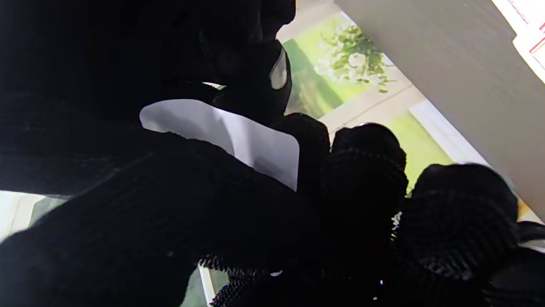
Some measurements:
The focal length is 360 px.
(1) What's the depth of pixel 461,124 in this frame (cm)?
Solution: 48.1 cm from the camera.
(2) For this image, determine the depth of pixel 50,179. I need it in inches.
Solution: About 3.7 in.
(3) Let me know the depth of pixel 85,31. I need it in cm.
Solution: Close to 11.9 cm.
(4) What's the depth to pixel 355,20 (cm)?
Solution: Its depth is about 69.7 cm.
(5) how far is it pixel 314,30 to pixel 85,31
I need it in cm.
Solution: About 68.1 cm apart.
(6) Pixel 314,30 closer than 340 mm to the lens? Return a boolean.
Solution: False
